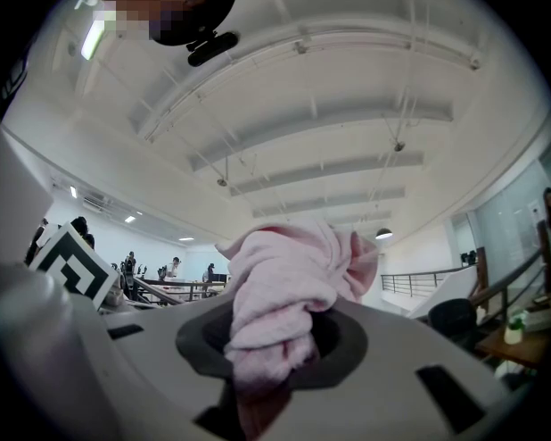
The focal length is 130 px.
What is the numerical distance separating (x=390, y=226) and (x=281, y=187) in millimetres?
4761

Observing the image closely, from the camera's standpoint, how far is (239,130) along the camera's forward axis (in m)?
2.09

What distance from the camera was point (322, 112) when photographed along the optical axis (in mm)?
1782

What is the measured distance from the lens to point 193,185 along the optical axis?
2.90 meters

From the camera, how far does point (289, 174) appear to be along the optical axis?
11.055 feet

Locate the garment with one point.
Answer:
(288, 285)

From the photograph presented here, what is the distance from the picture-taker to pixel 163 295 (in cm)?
109.4

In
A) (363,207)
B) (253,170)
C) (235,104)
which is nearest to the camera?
(235,104)

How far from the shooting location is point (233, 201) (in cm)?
413.7

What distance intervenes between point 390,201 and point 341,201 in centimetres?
178.3

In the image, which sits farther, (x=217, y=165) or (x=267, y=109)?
(x=217, y=165)

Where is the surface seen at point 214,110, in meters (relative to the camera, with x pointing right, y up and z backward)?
(-0.965, 1.740, -1.661)

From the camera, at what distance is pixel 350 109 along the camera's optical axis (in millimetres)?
1639

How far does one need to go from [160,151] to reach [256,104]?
2.11 m

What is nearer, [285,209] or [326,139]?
[326,139]

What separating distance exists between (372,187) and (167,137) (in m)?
5.23

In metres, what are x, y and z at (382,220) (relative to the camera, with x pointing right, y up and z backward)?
(4.290, -0.014, -4.513)

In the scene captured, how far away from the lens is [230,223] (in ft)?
13.08
